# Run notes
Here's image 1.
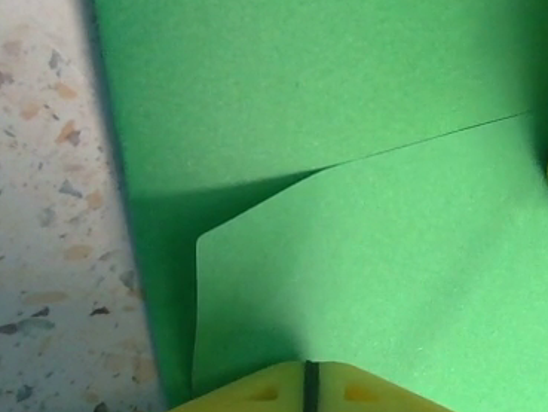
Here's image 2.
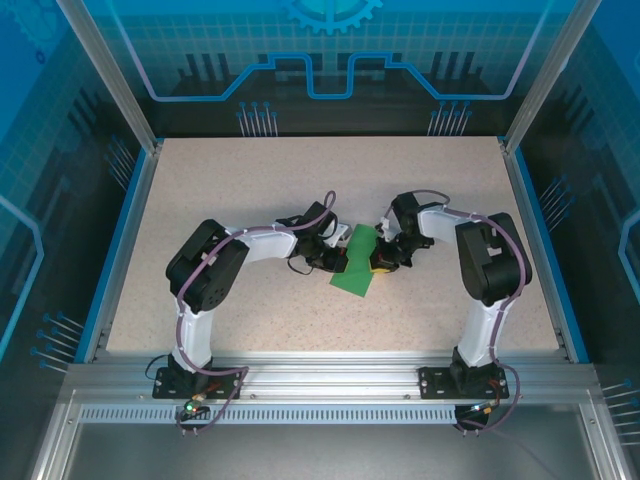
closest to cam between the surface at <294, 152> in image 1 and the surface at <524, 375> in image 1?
surface at <294, 152> in image 1
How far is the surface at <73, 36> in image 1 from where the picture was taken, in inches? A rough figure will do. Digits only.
3
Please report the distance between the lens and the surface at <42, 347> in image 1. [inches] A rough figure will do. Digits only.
3
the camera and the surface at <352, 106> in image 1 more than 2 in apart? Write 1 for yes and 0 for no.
1
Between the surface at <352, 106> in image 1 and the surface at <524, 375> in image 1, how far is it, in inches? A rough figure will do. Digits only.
3
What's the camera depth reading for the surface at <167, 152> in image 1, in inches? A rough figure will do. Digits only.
3
